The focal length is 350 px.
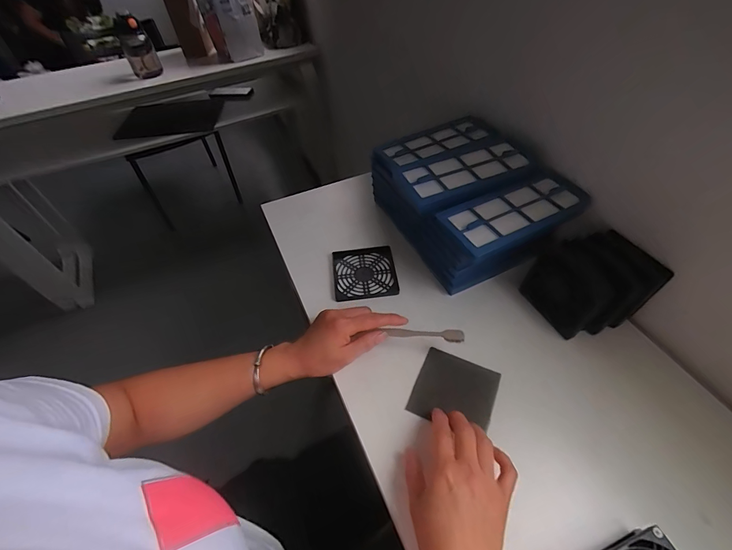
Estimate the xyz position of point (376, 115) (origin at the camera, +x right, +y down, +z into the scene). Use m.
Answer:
(0.049, -0.732, 1.620)

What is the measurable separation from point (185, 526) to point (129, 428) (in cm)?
17.5

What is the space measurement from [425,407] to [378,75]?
1428 mm

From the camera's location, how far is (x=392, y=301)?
522mm

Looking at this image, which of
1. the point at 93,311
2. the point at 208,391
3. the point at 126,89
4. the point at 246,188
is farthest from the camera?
the point at 246,188

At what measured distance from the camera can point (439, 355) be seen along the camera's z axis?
46.6cm

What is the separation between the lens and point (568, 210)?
469 mm

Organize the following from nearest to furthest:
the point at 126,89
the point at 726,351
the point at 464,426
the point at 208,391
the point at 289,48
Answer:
1. the point at 464,426
2. the point at 208,391
3. the point at 726,351
4. the point at 126,89
5. the point at 289,48

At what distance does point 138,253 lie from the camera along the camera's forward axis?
147.0 centimetres

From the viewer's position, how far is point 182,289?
60.23 inches

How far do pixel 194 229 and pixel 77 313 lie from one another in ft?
1.786

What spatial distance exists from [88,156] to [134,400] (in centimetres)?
101.8

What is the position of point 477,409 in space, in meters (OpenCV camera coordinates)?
(0.130, 0.157, 0.411)

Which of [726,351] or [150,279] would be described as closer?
[726,351]

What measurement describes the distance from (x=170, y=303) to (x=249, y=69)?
98.8 centimetres

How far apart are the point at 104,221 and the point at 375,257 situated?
1377 millimetres

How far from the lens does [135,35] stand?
37.89 inches

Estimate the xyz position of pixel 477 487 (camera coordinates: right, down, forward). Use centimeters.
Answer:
(9.7, 18.7, 30.9)

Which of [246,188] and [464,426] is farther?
[246,188]

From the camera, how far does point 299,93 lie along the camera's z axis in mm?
1379

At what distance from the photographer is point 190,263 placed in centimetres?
153.3

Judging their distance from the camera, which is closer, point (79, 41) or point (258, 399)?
point (258, 399)

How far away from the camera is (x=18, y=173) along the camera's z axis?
100.2 cm
